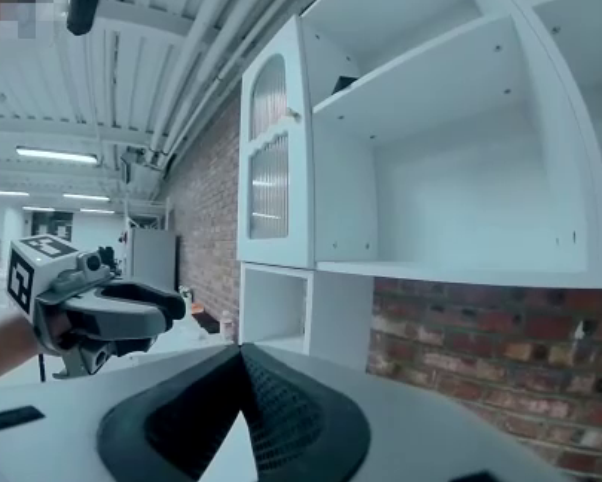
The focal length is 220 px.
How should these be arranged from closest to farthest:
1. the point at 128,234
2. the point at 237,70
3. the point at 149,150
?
1. the point at 237,70
2. the point at 128,234
3. the point at 149,150

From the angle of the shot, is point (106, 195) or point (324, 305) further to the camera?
point (106, 195)

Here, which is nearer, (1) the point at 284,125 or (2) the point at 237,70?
(1) the point at 284,125

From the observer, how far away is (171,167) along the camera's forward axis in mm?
3110

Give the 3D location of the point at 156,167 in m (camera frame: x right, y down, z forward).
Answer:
(-2.112, -1.129, 2.791)

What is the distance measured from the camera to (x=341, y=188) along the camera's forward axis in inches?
20.06

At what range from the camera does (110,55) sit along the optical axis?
3.711 feet

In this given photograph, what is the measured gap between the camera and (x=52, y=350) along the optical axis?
117 mm

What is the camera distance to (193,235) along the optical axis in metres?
2.022

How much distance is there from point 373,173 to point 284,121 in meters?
0.280

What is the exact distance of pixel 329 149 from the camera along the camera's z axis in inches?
19.24

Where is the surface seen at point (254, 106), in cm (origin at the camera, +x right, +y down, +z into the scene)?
(-12.9, -43.0, 63.9)

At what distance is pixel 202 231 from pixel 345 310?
1.661 m

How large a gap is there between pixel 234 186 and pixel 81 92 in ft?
7.459

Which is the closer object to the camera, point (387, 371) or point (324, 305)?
point (324, 305)

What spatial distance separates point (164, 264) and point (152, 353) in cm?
162.9

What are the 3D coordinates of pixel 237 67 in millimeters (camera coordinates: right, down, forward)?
(-394, -1254, 1324)

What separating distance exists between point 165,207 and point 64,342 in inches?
134.27

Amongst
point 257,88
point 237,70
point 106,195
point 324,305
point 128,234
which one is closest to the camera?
point 324,305

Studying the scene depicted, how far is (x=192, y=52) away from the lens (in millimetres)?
1058

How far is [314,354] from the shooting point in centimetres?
44.4

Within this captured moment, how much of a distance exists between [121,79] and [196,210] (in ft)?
5.313

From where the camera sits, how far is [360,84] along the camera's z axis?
36.8 cm
